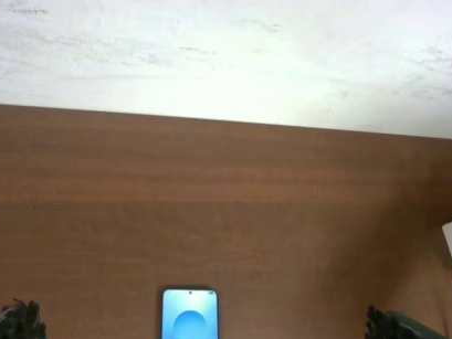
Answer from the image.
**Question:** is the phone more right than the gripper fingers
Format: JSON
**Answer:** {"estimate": false}

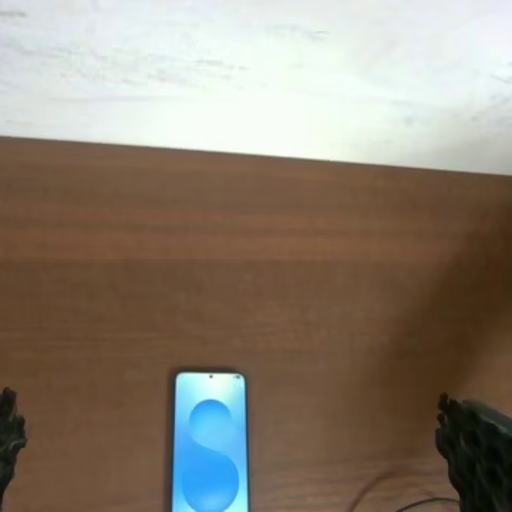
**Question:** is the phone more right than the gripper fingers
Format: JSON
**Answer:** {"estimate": false}

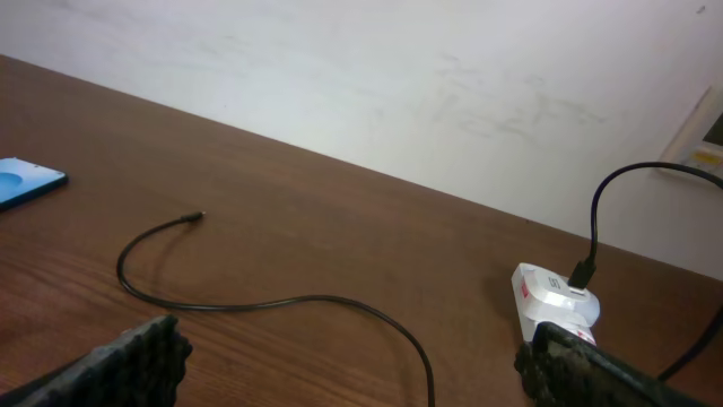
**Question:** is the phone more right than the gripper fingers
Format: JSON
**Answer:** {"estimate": false}

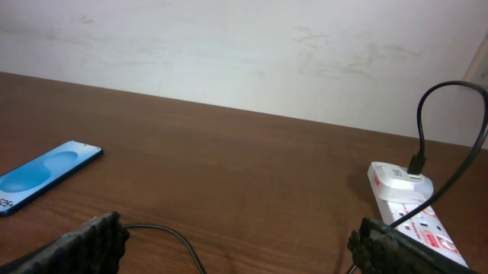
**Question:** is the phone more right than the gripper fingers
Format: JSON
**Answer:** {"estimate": false}

